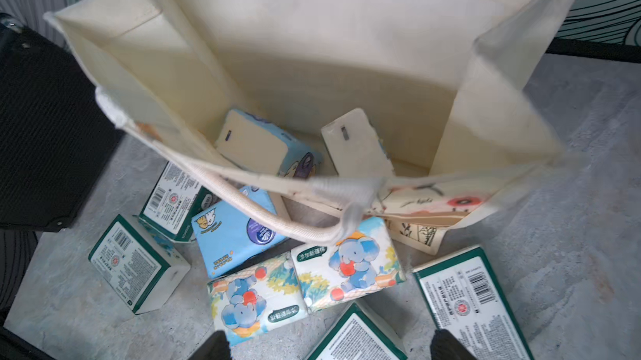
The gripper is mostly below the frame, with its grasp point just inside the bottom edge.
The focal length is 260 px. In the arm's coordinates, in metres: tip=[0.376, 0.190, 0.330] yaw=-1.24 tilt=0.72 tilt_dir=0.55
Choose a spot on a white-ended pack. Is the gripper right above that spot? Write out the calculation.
White-ended pack: at (356, 147)
Where the gripper would land: (362, 285)
Error right in the image: about 0.003 m
Error up in the image: about 0.136 m
Image right, in the arm's axes = (cos(yaw), sin(yaw)) = (cos(-1.24), sin(-1.24)) = (0.325, -0.946)
Image up, in the arm's axes = (-sin(yaw), cos(yaw)) = (0.946, 0.325)
Move = error right * image right + error up * image up = 0.003 * (0.325, -0.946) + 0.136 * (0.946, 0.325) = (0.130, 0.041) m
Goal = tip + move = (0.376, 0.190) + (0.130, 0.041) = (0.506, 0.231) m
Length of the move = sqrt(0.130^2 + 0.041^2) = 0.136 m
Lined up (within 0.02 m)? 0.136 >= 0.02, so no
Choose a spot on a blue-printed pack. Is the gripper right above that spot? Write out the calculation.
Blue-printed pack: at (264, 142)
Where the gripper would land: (362, 285)
Error right in the image: about -0.112 m
Error up in the image: about 0.162 m
Image right, in the arm's axes = (cos(yaw), sin(yaw)) = (cos(-1.24), sin(-1.24)) = (0.325, -0.946)
Image up, in the arm's axes = (-sin(yaw), cos(yaw)) = (0.946, 0.325)
Move = error right * image right + error up * image up = -0.112 * (0.325, -0.946) + 0.162 * (0.946, 0.325) = (0.117, 0.159) m
Goal = tip + move = (0.376, 0.190) + (0.117, 0.159) = (0.493, 0.349) m
Length of the move = sqrt(0.117^2 + 0.159^2) = 0.197 m
Lined up (within 0.02 m)? 0.197 >= 0.02, so no
